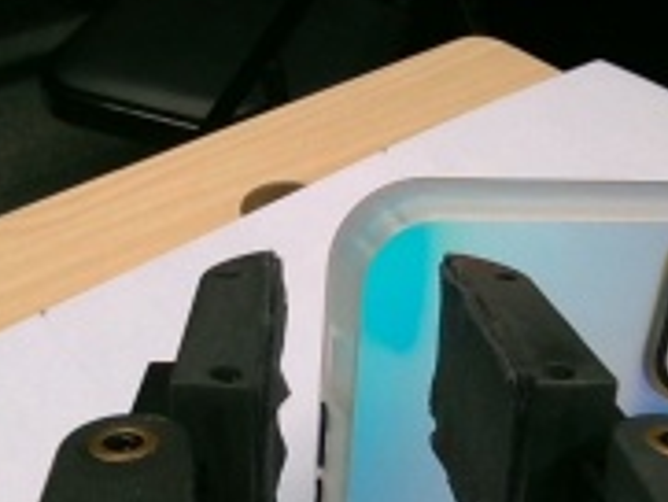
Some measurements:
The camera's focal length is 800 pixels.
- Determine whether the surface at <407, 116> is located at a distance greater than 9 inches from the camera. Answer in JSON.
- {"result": true}
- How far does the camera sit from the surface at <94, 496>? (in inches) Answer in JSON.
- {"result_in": 2.5}
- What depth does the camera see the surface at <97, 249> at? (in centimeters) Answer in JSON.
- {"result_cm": 40.3}
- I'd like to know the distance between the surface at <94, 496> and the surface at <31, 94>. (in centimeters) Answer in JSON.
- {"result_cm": 173.5}
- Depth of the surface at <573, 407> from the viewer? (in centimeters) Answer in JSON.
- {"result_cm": 7.6}
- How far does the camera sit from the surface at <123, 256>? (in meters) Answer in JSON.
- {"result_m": 0.401}
